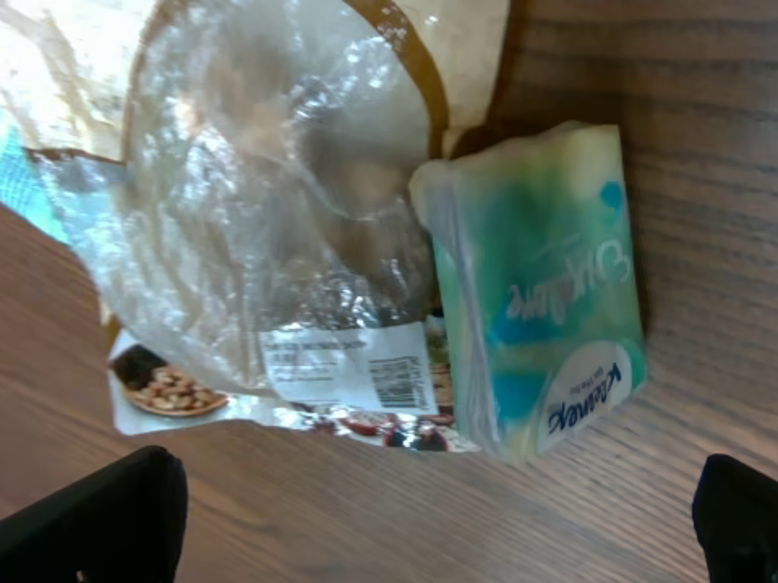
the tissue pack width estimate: 50 millimeters
